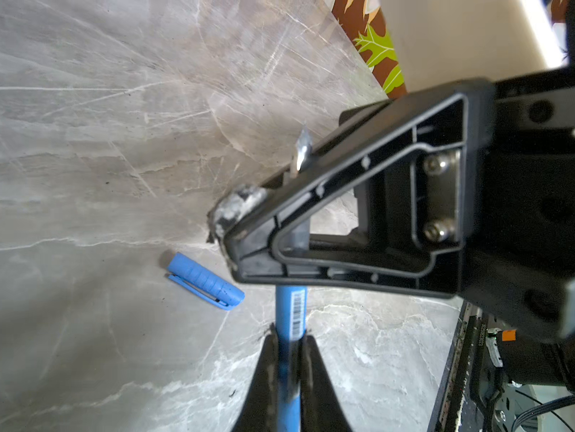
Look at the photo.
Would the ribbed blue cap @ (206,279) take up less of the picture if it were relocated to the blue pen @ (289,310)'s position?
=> No
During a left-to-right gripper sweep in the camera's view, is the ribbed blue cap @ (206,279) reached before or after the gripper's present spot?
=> Before
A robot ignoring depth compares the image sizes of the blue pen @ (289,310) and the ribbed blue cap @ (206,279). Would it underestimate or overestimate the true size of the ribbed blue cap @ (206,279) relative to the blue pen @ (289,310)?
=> Underestimate
